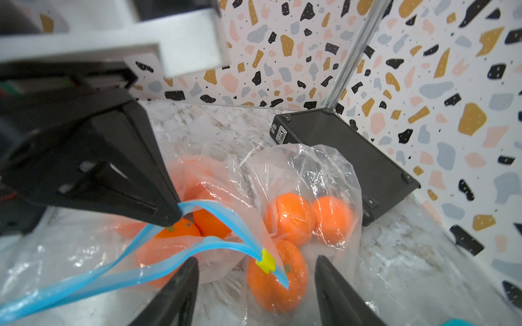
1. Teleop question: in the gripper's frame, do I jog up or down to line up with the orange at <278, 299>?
Down
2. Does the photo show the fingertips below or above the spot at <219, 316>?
Above
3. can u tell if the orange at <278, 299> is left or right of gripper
Right
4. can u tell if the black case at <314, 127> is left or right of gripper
Right
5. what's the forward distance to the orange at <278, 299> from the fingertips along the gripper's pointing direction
5.7 cm
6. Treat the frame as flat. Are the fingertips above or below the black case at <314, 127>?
Below
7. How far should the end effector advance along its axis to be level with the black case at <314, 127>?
38.7 cm
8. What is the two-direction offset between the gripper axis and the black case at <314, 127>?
Right 14.0 cm / down 4.5 cm
